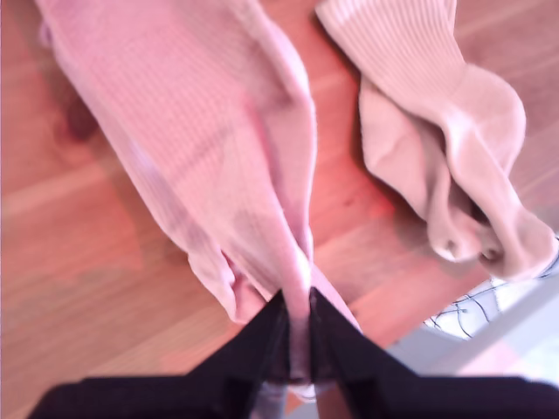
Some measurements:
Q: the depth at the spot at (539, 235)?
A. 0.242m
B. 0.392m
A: A. 0.242m
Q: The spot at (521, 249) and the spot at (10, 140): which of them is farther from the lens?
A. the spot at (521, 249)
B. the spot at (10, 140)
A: A. the spot at (521, 249)
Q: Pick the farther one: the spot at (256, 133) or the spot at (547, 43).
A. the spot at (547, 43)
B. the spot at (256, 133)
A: A. the spot at (547, 43)
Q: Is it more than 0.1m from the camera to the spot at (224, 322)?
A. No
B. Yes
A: B. Yes
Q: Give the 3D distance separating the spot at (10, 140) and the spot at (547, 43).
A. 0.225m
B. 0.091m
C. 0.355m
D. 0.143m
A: C. 0.355m
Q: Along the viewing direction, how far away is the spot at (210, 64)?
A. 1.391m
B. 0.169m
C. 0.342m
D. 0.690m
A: B. 0.169m
